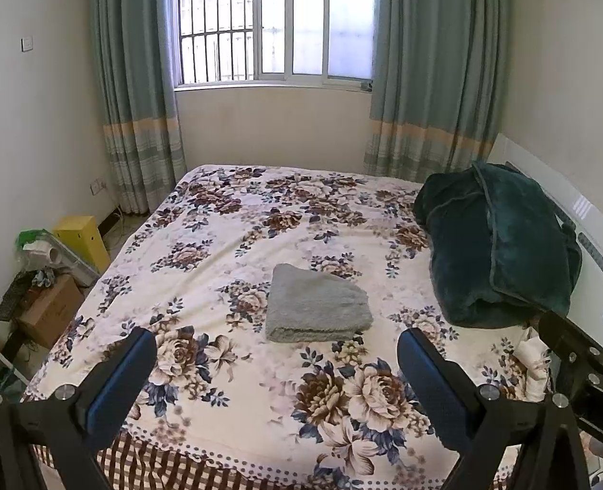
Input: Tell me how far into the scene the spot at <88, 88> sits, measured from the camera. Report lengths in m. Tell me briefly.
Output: The camera is 1.46 m from the spot at <88, 88>.
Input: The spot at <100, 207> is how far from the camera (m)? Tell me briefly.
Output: 1.89 m, roughly.
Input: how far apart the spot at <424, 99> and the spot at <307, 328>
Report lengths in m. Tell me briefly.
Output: roughly 1.53 m
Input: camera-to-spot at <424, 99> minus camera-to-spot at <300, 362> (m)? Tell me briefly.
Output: Close to 0.79 m.
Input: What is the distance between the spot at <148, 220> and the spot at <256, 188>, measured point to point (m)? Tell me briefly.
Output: I'd say 0.57 m.
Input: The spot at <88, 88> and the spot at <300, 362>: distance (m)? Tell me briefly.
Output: Roughly 2.21 m in a straight line.
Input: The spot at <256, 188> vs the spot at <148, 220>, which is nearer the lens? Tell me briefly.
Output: the spot at <148, 220>
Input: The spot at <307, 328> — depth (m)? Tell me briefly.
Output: About 0.79 m from the camera.
